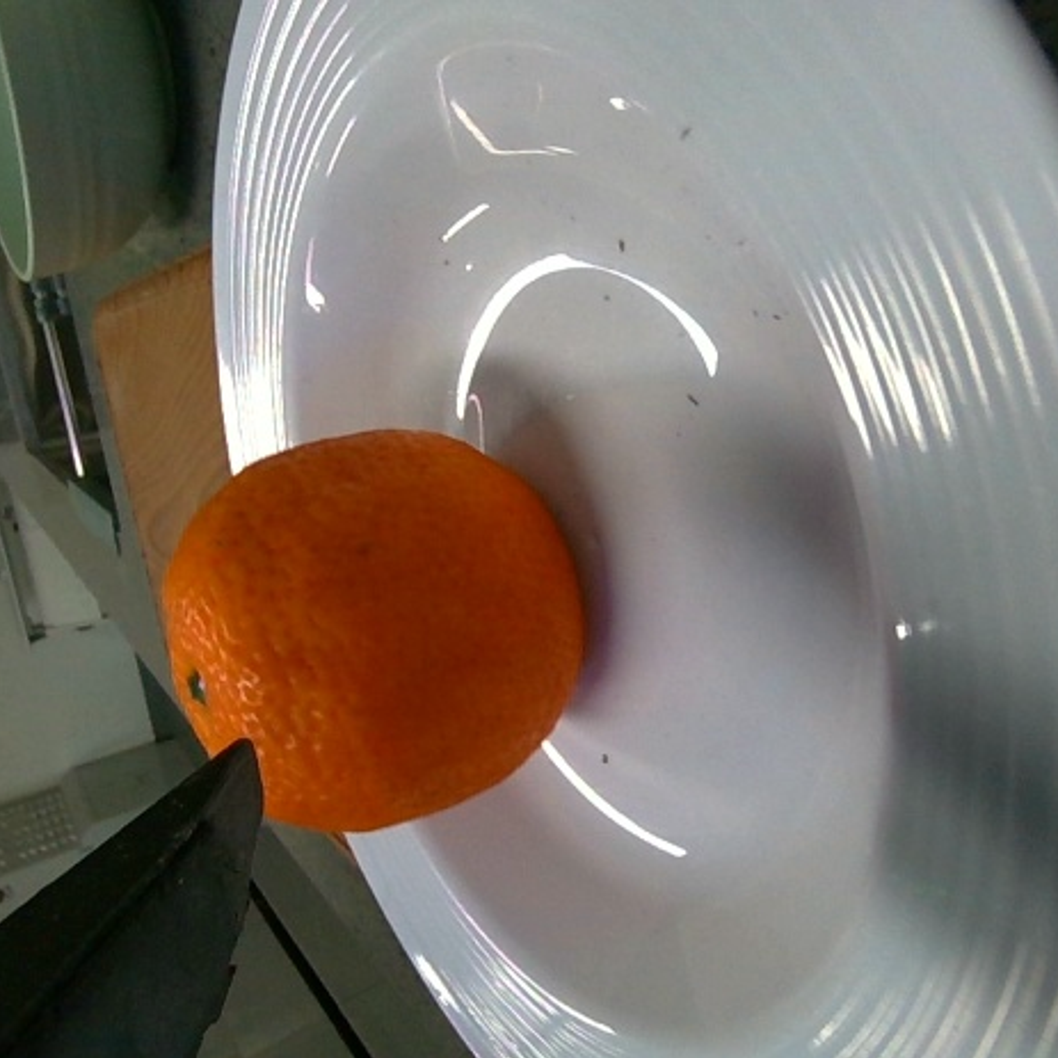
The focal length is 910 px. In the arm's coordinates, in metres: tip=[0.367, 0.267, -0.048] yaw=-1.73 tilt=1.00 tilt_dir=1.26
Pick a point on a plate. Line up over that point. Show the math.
Plate: at (906, 574)
Going straight down, the gripper lands at: (846, 671)
Gap right in the picture ≈ 0.020 m
Gap up in the picture ≈ 0.027 m
Picture right, in the arm's axes = (cos(yaw), sin(yaw)) = (cos(-1.73), sin(-1.73)) = (-0.159, -0.987)
Picture up, in the arm's axes = (-sin(yaw), cos(yaw)) = (0.987, -0.159)
Move = gap right × picture right + gap up × picture up = 0.020 × (-0.159, -0.987) + 0.027 × (0.987, -0.159) = (0.023, -0.024) m
New position = tip + move = (0.367, 0.267) + (0.023, -0.024) = (0.390, 0.243) m
Length of the move = √(0.023² + (-0.024)²) = 0.033 m
Lined up already (within 0.02 m)? 0.033 ≥ 0.02, so no
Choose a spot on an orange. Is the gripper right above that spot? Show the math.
Orange: at (382, 629)
Going straight down, the gripper lands at: (846, 671)
Gap right in the picture ≈ -0.052 m
Gap up in the picture ≈ -0.005 m, after correcting for the viewing angle (in raw pixels, the point is above the landing spot)
Picture right, in the arm's axes = (cos(yaw), sin(yaw)) = (cos(-1.73), sin(-1.73)) = (-0.159, -0.987)
Picture up, in the arm's axes = (-sin(yaw), cos(yaw)) = (0.987, -0.159)
Move = gap right × picture right + gap up × picture up = -0.052 × (-0.159, -0.987) + (-0.005) × (0.987, -0.159) = (0.003, 0.052) m
New position = tip + move = (0.367, 0.267) + (0.003, 0.052) = (0.370, 0.319) m
Length of the move = √(0.003² + 0.052²) = 0.052 m
Lined up (within 0.02 m)? 0.052 ≥ 0.02, so no
